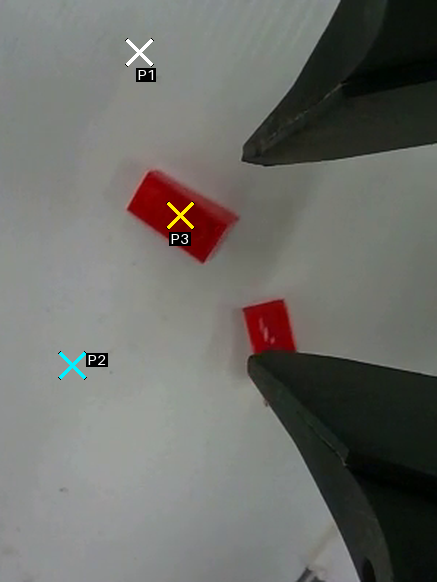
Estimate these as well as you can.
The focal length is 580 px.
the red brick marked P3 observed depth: 18.8 centimetres
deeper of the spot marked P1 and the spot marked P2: the spot marked P2
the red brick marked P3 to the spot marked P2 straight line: 7.7 centimetres
